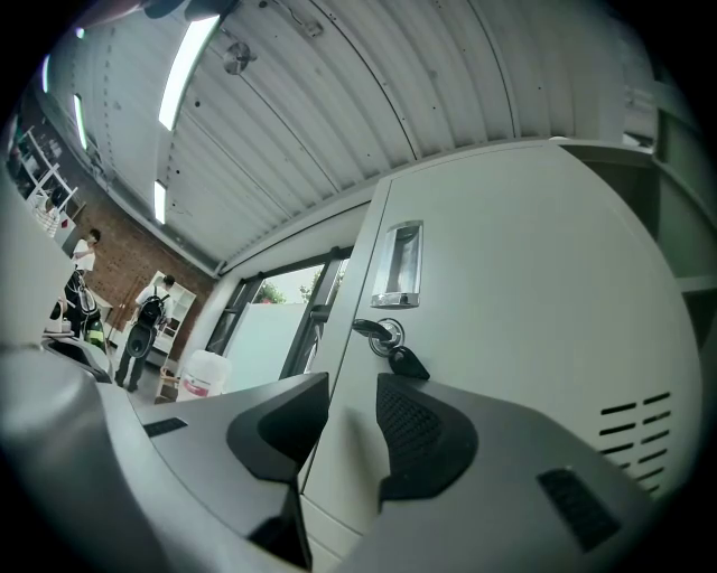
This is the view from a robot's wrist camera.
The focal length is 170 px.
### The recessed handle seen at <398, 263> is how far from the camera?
0.15 meters

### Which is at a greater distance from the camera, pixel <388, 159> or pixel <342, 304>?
Pixel <388, 159>

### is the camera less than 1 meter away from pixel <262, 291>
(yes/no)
No

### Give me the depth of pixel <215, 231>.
2.35 meters

